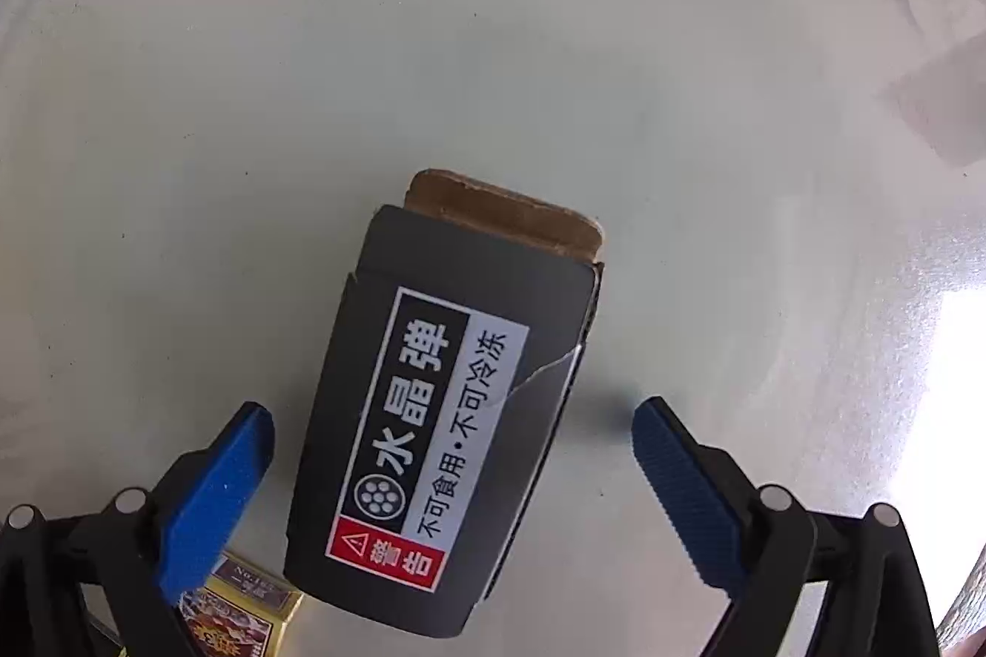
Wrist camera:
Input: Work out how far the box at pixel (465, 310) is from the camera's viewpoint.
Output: Depth: 3.6 inches.
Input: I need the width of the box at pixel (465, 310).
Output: It measures about 2.0 inches.
